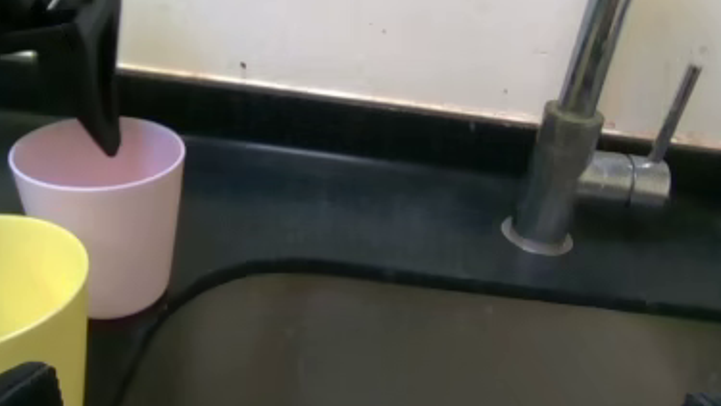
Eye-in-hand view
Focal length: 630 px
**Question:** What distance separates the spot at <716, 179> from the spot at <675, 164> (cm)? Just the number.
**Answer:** 3.1

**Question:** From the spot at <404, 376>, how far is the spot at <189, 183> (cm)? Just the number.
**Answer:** 18.9

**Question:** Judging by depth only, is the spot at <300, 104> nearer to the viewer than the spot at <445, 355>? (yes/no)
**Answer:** No

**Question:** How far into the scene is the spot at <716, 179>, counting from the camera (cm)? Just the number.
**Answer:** 43.8

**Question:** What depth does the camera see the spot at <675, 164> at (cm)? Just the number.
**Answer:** 43.7

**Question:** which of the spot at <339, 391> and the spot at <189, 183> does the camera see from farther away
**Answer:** spot at <189, 183>

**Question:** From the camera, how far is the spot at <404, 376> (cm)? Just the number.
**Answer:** 29.6

